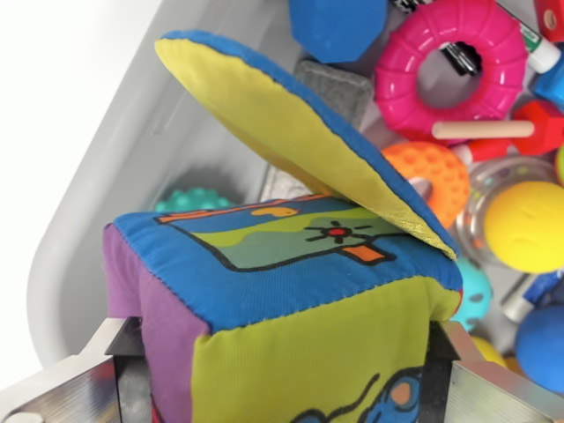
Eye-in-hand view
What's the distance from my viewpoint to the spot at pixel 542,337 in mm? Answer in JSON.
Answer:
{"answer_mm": 322}
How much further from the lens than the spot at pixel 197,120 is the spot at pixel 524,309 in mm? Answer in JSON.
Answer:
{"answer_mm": 50}
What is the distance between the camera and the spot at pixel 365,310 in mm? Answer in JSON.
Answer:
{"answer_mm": 86}
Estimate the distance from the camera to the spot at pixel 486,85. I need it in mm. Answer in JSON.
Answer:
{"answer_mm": 292}
